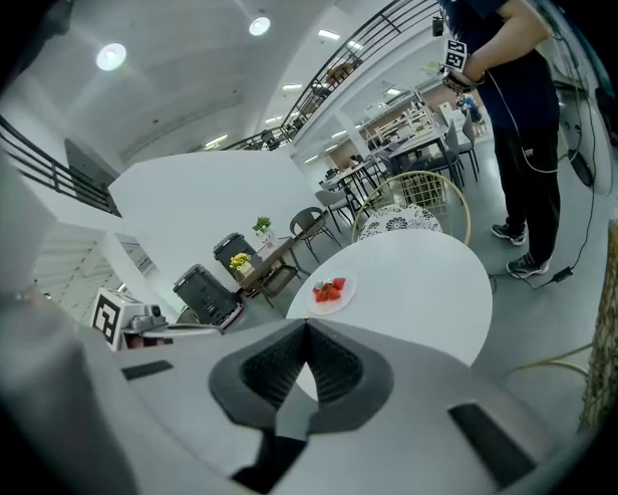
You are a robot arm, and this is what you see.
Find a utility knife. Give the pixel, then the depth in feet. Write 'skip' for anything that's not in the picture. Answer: skip
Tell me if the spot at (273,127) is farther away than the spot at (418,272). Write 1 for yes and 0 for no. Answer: 1
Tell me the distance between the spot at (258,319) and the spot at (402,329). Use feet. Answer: 6.6
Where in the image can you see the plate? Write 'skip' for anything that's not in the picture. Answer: (335,306)
